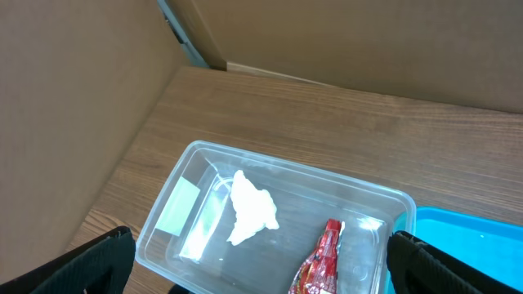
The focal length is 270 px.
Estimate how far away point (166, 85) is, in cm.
65.1
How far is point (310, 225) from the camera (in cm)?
40.7
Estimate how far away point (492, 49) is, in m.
0.35
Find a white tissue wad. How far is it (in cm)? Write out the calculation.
Location: (253, 204)
Opposite edges: (233, 207), (276, 210)
Size in the image = √((276 − 233)² + (210 − 207)²) = 43 px
Real size ≈ 6.4 cm
Distance from the camera = focal length × real size / size in the image = 270 × 6.4 / 43 = 40.2 cm
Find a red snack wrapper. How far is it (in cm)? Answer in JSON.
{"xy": [316, 274], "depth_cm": 34.7}
